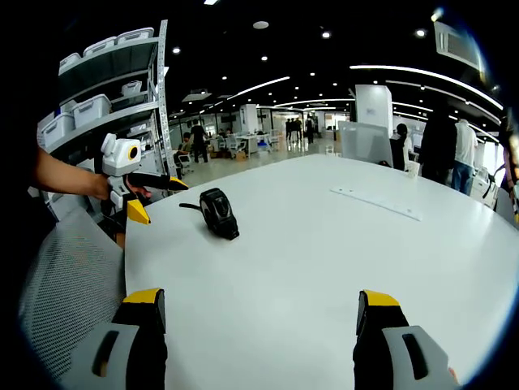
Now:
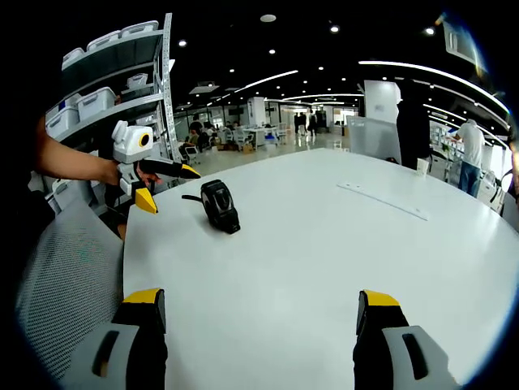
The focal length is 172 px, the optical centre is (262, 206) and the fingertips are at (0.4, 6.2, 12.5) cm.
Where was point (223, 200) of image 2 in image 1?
[222, 207]
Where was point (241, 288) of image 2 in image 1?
[242, 290]
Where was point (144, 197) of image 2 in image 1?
[136, 209]
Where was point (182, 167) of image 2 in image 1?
[170, 179]
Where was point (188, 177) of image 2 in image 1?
[176, 189]
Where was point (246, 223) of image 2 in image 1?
[244, 230]
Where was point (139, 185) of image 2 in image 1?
[131, 197]
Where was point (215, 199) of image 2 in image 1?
[214, 207]
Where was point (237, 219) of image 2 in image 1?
[236, 226]
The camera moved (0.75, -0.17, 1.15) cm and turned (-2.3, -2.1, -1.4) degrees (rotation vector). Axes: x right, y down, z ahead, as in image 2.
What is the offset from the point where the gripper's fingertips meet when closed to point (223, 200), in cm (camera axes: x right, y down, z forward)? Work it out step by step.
Match in image 1: (222, 207)
Lens distortion: small
Without the rotation = (222, 207) rotated by (2.3, 2.1, 1.4) degrees = (229, 199)
Disparity in x = 229 - 223 = 6 px, too small to triangulate
Depth ~ 31.0 cm
Right of the camera = (x - centre x) * depth / focal length = (223 - 262) * 31.0 / 172 = -7.0 cm
Down from the camera = (y - centre y) * depth / focal length = (200 - 206) * 31.0 / 172 = -1.1 cm
From the fingertips = (right, down, depth) - fingertips = (-7.0, -1.1, 31.0) - (0.4, 6.2, 12.5) = (-7.4, -7.3, 18.5) cm
Would closing now pinch that exact spot? no
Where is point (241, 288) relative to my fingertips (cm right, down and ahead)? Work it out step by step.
Match in image 1: (242, 290)
Lens distortion: small
Without the rotation = (242, 290) rotated by (2.3, 2.1, 1.4) degrees = (247, 281)
Disparity in y = 281 - 288 = -7 px, too small to triangulate
Depth ~ 20.2 cm
Right of the camera ~ -2.7 cm
Down from the camera ~ 10.4 cm
From the fingertips = (right, down, depth) - fingertips = (-2.7, 10.4, 20.2) - (0.4, 6.2, 12.5) = (-3.1, 4.2, 7.7) cm
Would closing now pinch that exact spot? no
